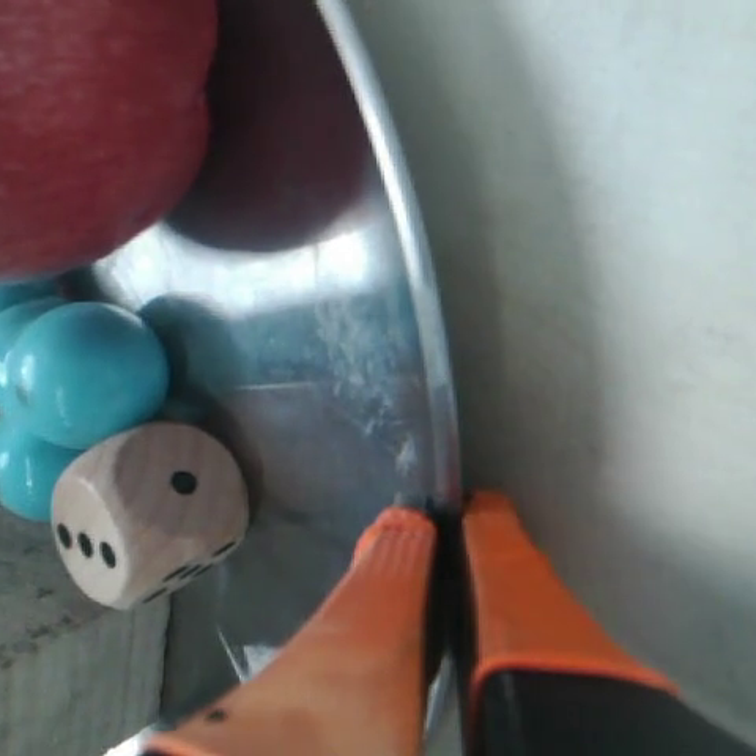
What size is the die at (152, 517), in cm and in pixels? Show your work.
True span: about 3.1 cm
Opposite edges: (112, 437), (185, 583)
Span in the image = sqrt((185 - 112)^2 + (583 - 437)^2) = 163 px
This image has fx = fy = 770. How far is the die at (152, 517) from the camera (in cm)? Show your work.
Distance from the camera = focal length * true span / span in the image = 770 * 3.1 / 163 = 14.6 cm
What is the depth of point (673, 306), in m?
0.107
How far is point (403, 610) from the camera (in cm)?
8.2
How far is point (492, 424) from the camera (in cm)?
13.0
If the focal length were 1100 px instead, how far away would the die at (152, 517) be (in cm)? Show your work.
Distance from the camera = focal length * true span / span in the image = 1100 * 3.1 / 163 = 20.9 cm
